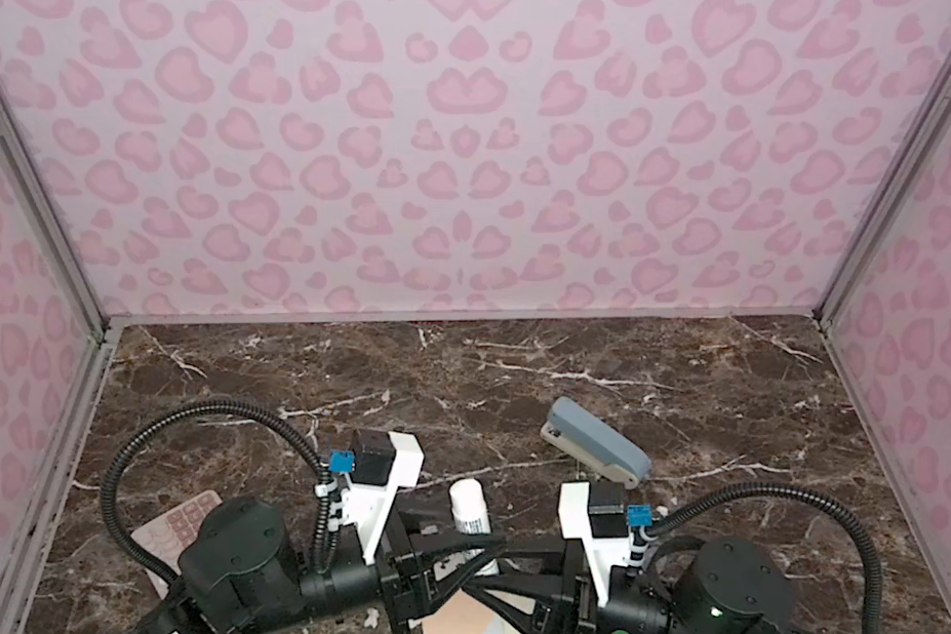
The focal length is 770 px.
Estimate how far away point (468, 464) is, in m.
1.057
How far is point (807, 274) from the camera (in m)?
1.210
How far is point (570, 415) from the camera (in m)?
1.034
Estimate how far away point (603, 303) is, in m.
1.255
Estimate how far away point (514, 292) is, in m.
1.234
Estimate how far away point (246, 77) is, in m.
0.968
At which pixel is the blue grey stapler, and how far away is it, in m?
(569, 427), 1.032 m
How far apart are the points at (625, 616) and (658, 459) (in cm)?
51.5
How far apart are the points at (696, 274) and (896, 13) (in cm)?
42.7
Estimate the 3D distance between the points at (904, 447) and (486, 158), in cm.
72.8
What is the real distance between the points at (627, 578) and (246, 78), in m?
0.755
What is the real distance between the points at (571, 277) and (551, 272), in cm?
3.6
